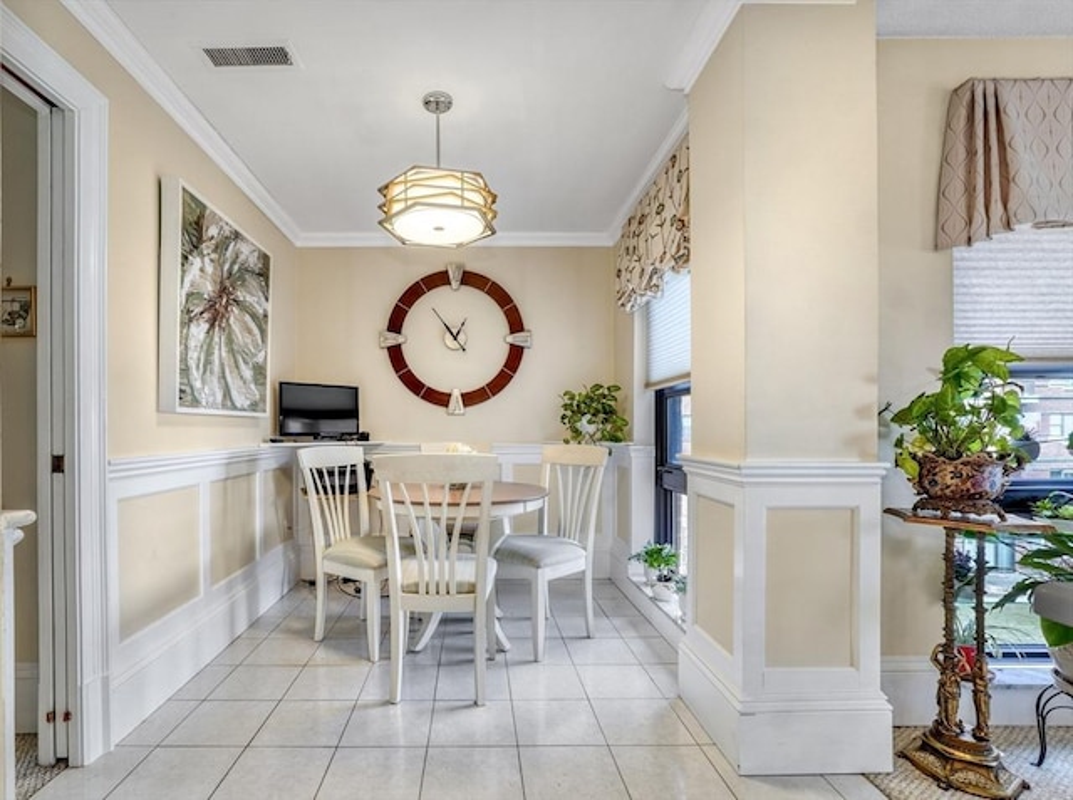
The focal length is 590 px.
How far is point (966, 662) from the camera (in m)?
2.023
